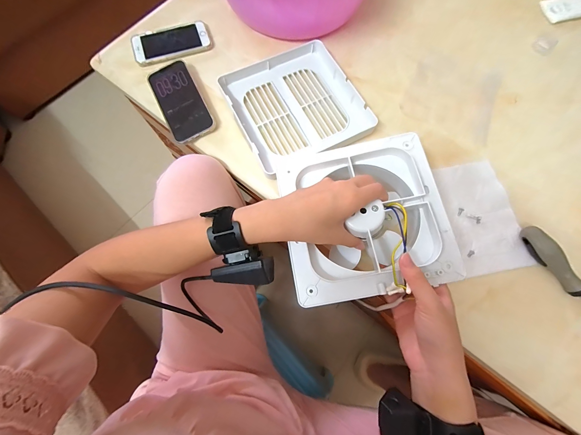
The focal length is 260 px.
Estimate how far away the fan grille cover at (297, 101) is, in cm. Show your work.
Opposite edges: (243, 134), (351, 83)
Physical span parallel to the image plane: about 20.4 cm
Apparent span = sqrt((351 - 243)^2 + (134 - 83)^2) = 119 px
Distance from the camera = focal length * physical span / apparent span = 260 * 20.4 / 119 = 44.6 cm
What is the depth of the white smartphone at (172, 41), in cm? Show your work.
Opposite edges: (133, 52), (209, 33)
Physical span parallel to the image plane: about 14.8 cm
Apparent span = sqrt((209 - 133)^2 + (52 - 33)^2) = 78 px
Distance from the camera = focal length * physical span / apparent span = 260 * 14.8 / 78 = 49.3 cm
